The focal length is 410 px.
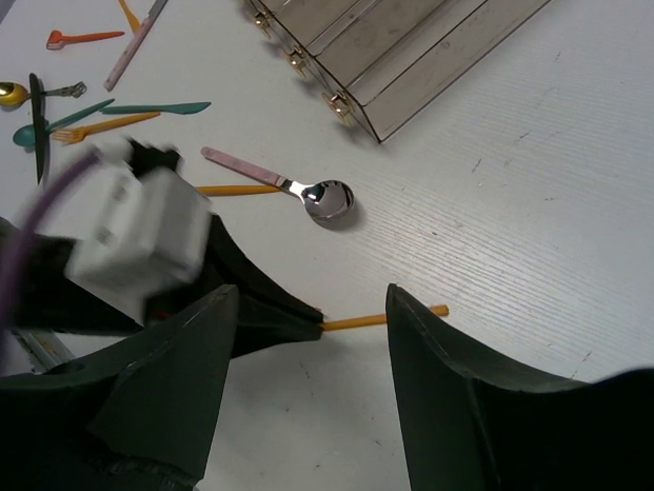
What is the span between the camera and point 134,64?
0.575 m

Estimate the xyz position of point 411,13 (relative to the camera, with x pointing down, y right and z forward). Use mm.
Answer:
(-224, 81, 397)

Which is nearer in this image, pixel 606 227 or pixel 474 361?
pixel 474 361

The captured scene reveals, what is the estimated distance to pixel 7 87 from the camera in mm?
653

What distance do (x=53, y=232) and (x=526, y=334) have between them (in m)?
0.566

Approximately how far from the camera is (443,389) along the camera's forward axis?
78 mm

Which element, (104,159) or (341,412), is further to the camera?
(341,412)

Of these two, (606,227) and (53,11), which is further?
(53,11)

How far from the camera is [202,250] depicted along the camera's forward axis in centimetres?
16.8

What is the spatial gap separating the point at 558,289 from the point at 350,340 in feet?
0.548

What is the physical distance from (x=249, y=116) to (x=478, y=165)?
0.845 ft

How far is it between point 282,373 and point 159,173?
0.250m

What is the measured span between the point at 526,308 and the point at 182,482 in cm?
28.1

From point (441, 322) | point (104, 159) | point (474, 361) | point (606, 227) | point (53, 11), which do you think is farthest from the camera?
point (53, 11)

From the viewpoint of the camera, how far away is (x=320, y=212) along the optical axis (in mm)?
371

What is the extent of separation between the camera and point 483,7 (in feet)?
1.072

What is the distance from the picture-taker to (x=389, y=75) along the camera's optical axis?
412mm

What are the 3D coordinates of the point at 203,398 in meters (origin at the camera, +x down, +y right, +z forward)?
(0.041, -0.033, 0.109)

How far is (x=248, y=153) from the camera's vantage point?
0.451 meters

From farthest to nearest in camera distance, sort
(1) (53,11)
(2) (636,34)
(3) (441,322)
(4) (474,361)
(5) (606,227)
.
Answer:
(1) (53,11)
(2) (636,34)
(5) (606,227)
(3) (441,322)
(4) (474,361)

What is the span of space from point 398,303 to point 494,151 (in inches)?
10.72

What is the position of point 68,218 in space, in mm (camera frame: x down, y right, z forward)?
(-35, -336, 535)

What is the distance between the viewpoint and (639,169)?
306 millimetres
